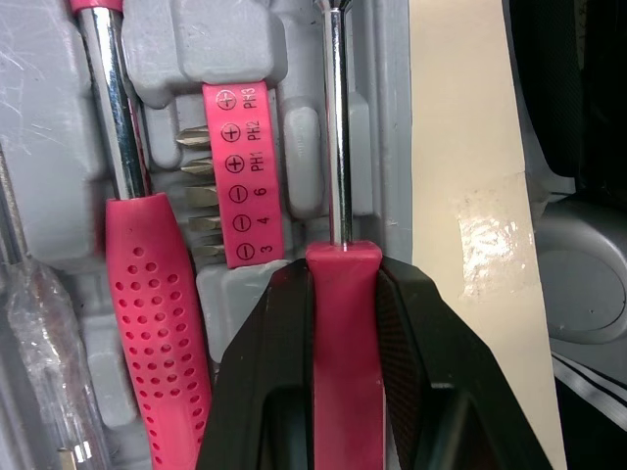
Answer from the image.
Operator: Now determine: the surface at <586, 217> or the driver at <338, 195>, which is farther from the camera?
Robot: the surface at <586, 217>
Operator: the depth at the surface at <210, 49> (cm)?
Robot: 9.5 centimetres
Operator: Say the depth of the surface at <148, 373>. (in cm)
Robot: 11.0 centimetres
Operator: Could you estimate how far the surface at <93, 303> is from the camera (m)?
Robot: 0.107 metres
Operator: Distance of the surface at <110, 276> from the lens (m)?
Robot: 0.102 metres
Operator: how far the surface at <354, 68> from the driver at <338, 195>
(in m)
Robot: 0.034 metres
